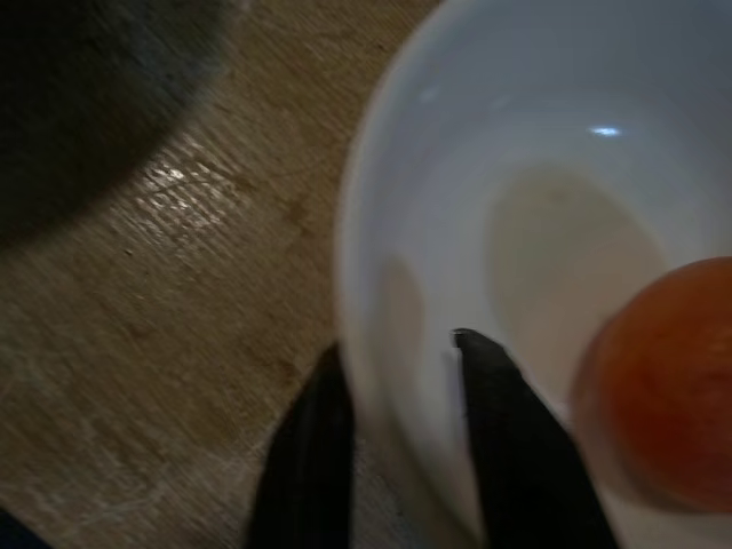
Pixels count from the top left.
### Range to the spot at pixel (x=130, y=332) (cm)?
The spot at pixel (x=130, y=332) sits about 11.6cm away.

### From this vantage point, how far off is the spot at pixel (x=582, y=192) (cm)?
About 13.2cm from the camera.

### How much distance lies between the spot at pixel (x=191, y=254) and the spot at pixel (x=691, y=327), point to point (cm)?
The distance is about 12.3cm.

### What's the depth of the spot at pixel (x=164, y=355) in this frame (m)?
It's roughly 0.117m from the lens.

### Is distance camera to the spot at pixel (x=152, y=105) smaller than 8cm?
No

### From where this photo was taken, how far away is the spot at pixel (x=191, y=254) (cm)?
That's 12.3cm.

